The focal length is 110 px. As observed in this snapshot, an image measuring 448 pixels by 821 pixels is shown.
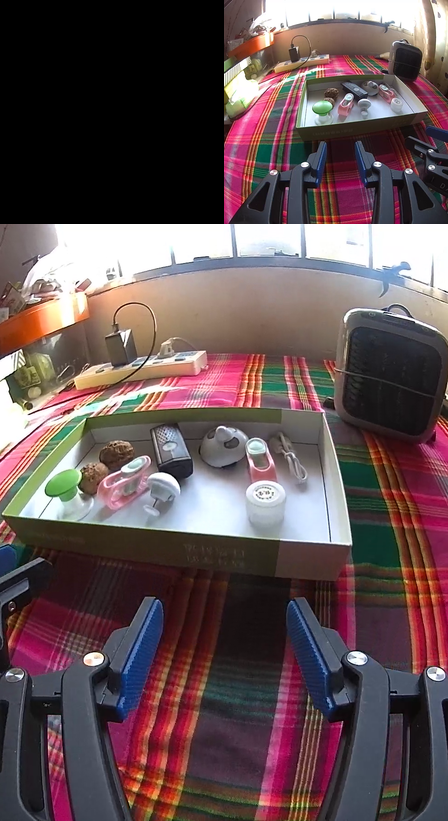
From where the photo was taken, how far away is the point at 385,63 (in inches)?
17.44

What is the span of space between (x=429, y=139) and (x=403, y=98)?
12.3cm

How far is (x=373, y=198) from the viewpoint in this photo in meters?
0.096

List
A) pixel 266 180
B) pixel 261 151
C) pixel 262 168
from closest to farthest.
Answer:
1. pixel 266 180
2. pixel 262 168
3. pixel 261 151

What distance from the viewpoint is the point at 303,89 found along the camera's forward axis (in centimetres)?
21.2

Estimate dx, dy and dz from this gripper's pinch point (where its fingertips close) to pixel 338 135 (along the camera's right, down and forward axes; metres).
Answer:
(-0.002, -0.005, 0.031)

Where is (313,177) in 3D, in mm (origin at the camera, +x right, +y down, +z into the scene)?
(-18, 50, 70)

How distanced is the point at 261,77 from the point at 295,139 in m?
0.449

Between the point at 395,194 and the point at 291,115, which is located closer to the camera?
the point at 395,194

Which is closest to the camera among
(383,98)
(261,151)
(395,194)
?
(395,194)

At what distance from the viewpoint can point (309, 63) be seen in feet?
1.331

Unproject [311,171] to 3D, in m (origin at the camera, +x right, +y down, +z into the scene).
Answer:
(-0.020, 0.047, 0.074)

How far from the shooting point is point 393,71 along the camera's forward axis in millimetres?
295

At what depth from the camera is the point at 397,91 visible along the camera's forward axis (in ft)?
0.830

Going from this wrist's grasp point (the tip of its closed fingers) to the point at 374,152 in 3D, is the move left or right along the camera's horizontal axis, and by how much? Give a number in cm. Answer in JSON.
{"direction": "right", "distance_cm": 5.4}

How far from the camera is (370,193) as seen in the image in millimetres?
102

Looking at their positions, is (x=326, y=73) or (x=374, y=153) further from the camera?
(x=326, y=73)

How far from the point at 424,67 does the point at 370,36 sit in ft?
1.155

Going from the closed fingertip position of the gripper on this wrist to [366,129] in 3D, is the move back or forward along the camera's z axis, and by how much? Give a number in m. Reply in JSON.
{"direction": "forward", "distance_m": 0.030}

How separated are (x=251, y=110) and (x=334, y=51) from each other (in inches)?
20.81

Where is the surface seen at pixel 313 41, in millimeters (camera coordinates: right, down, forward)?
(-130, -406, 507)

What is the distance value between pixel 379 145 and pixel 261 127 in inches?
9.39

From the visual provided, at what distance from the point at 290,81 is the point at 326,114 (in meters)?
0.228

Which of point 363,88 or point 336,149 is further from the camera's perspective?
point 363,88

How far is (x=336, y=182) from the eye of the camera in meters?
0.118

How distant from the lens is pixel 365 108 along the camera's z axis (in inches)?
7.99

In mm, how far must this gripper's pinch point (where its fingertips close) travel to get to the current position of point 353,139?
43
